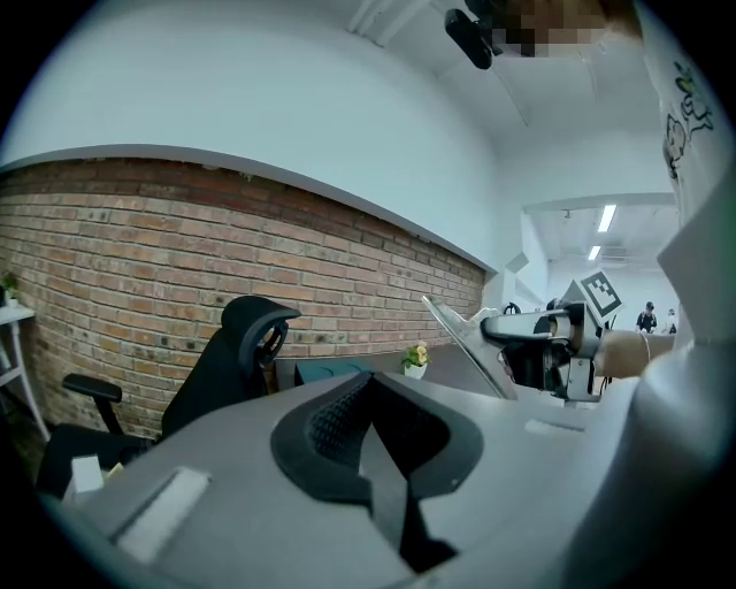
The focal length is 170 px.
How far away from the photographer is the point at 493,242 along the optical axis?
1.328 m

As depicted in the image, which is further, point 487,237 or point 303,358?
point 487,237

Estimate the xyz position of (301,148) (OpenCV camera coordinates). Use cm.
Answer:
(-23.9, -48.6, 47.0)

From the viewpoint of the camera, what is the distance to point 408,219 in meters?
0.747

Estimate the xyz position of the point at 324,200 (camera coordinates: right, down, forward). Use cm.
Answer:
(-19.8, -38.0, 66.7)

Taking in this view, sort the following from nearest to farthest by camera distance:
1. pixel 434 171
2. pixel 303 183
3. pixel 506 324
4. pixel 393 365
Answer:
pixel 506 324
pixel 303 183
pixel 393 365
pixel 434 171

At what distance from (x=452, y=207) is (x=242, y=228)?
1.072 m

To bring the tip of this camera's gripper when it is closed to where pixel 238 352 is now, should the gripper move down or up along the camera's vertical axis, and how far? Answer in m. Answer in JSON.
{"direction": "down", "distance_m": 0.040}

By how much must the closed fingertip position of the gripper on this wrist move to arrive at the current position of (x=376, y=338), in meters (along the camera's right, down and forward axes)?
(0.015, 0.190, 0.756)

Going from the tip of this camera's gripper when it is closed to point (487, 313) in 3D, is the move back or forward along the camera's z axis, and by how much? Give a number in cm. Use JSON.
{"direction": "forward", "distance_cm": 9.5}

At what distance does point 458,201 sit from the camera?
3.173 ft

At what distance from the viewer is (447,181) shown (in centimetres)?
90.1

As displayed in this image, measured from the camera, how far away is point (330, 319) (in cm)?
72.5

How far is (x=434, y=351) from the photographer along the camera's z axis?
1022 millimetres

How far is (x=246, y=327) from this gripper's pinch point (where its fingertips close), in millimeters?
251

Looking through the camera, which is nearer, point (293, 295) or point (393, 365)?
point (293, 295)

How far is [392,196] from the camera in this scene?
2.261 feet

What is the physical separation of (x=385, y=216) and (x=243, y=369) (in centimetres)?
74.9

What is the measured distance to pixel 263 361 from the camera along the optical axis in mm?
360

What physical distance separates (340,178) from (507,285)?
173.3 cm

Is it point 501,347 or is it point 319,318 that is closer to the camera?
point 501,347

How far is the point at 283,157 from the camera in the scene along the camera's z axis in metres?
0.444

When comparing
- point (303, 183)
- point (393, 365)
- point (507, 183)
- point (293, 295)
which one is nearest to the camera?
point (303, 183)

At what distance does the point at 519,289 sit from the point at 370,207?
2.480 metres

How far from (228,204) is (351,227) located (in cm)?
49.8

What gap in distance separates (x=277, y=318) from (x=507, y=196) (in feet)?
7.196

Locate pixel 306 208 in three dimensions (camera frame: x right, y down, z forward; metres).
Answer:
(-0.261, -0.329, 0.630)
